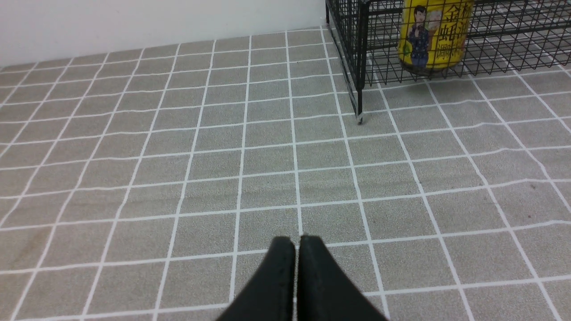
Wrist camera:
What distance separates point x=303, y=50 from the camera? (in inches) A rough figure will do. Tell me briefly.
20 in or so.
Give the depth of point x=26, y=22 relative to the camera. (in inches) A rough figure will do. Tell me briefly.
I'd say 20 in.
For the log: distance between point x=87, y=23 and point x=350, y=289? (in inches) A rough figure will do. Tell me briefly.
About 22 in, straight-line.
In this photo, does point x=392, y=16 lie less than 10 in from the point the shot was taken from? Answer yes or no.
No
